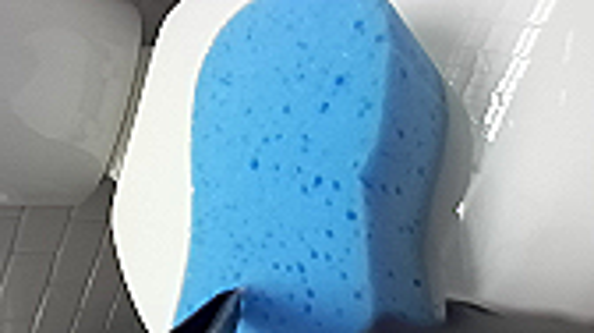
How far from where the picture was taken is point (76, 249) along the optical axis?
2.214 ft

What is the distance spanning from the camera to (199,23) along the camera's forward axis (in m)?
0.339

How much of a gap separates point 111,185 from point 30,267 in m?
0.218

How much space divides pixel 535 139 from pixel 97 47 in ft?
1.546

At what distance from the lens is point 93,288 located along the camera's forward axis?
73.9 cm

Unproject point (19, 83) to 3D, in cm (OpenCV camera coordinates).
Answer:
(-31.3, -10.0, 35.6)

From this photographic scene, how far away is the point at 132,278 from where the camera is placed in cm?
31.5

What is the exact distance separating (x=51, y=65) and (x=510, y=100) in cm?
46.0

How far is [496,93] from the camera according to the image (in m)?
0.130

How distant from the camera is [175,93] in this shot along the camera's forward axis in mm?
371

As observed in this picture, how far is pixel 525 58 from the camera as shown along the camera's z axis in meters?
0.126

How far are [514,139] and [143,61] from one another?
0.479 metres

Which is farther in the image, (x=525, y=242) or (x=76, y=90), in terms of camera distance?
(x=76, y=90)

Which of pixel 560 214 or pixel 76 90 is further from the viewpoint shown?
pixel 76 90

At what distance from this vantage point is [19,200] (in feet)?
1.490

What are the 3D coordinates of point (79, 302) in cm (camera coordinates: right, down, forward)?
(-49.5, 31.6, 72.6)

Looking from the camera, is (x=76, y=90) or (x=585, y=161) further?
(x=76, y=90)

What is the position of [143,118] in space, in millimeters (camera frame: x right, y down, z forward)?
(-179, -62, 379)

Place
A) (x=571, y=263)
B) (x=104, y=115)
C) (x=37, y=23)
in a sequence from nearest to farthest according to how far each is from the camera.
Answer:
1. (x=571, y=263)
2. (x=37, y=23)
3. (x=104, y=115)

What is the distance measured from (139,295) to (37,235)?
474 millimetres

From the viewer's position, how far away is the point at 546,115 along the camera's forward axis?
0.118m

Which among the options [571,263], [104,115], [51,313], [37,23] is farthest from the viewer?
[51,313]

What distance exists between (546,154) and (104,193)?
0.754 meters
